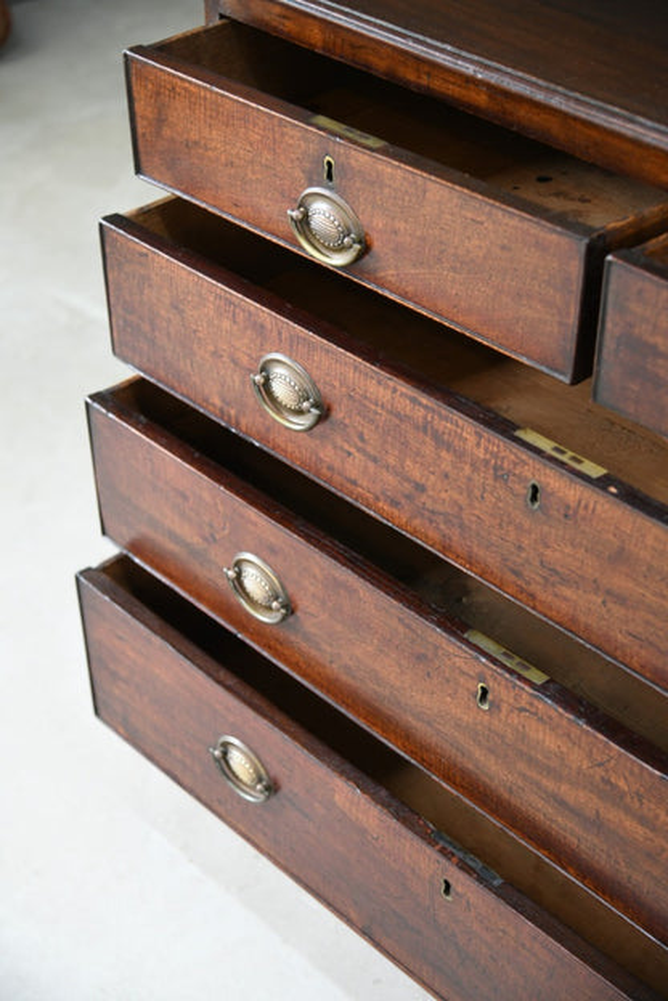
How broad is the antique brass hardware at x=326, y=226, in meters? Approximately 0.074 meters.
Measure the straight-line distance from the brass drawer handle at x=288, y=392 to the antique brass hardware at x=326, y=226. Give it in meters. They're about 0.195 meters apart.
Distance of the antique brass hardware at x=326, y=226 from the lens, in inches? I'd estimate 79.4 inches.
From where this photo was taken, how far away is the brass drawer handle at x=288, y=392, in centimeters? 214.9 centimeters.
